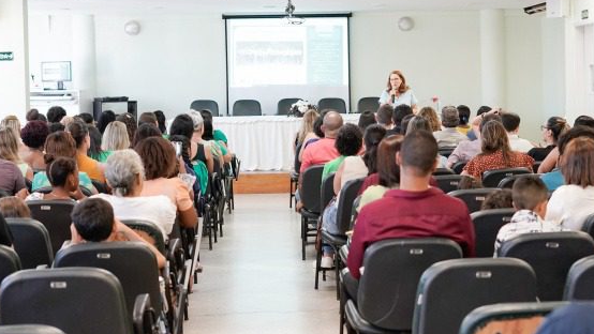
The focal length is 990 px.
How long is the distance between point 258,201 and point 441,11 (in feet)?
26.3

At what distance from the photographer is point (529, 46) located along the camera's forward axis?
1931 centimetres

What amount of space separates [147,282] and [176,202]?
1.78 metres

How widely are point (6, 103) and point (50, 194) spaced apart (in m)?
7.56

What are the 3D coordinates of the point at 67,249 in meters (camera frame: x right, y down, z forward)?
(-0.90, 0.32, 3.91)

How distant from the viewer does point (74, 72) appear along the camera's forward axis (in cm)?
1832

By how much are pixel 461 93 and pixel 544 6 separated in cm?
326

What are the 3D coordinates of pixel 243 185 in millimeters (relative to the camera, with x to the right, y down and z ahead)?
(-740, 261, 13881)

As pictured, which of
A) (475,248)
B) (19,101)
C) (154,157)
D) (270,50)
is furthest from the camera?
(270,50)

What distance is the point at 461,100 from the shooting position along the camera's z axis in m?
19.5

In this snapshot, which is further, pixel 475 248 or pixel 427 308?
pixel 475 248

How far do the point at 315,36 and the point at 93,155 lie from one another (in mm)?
11417

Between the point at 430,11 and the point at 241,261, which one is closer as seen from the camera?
the point at 241,261

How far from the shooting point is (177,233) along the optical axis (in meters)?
5.81

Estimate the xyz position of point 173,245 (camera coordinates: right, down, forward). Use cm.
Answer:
(-64, 41, 514)

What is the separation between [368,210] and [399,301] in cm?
41

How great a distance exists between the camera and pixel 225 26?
19082 millimetres

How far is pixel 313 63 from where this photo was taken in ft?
62.2

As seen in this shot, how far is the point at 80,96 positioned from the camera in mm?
17767

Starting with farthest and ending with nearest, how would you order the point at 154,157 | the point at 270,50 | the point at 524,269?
1. the point at 270,50
2. the point at 154,157
3. the point at 524,269

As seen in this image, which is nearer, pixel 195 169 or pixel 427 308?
pixel 427 308

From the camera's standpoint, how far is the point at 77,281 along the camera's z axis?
3.36 metres

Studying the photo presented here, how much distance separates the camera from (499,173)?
6.58 meters
